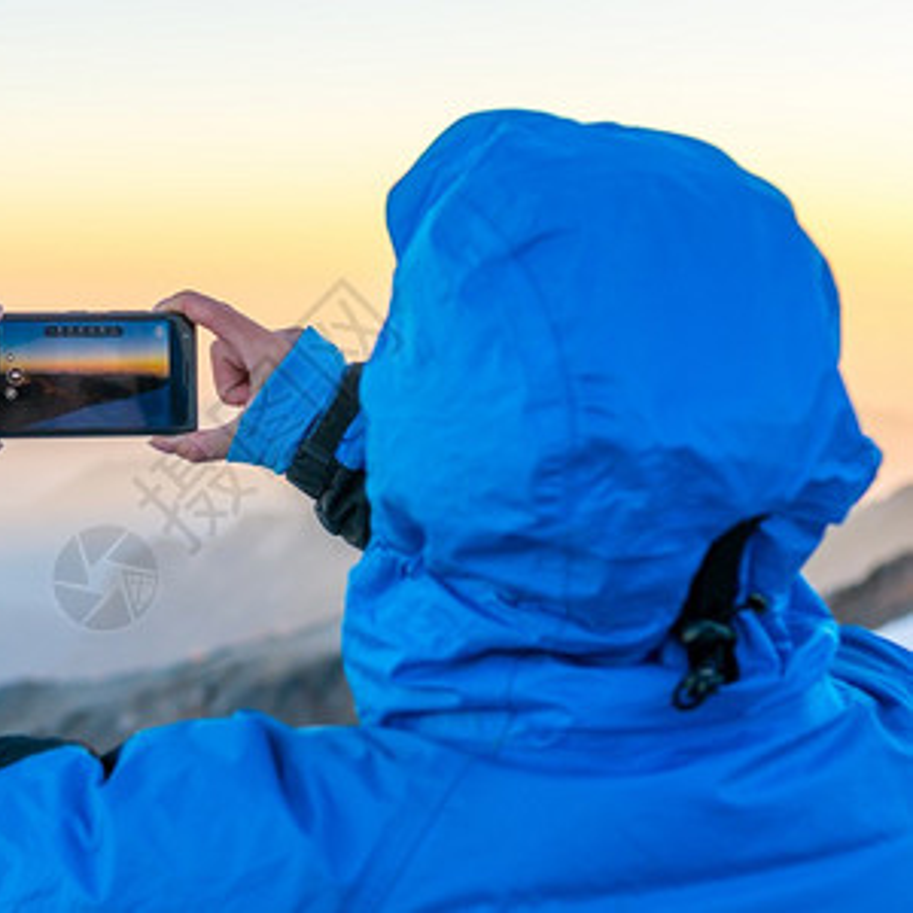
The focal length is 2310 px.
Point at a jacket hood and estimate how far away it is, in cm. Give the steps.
Position in the image: (588, 430)
Opposite edges: (528, 728), (649, 132)
Size in pixels = sqrt((649 - 528)**2 + (728 - 132)**2) = 608 px
Real size ~ 34.0 cm
Distance from the camera = focal length * real size / size in pixels = 2310 * 34.0 / 608 = 129.2 cm
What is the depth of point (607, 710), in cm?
131.9
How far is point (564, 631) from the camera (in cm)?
130.2
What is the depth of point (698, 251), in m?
1.287
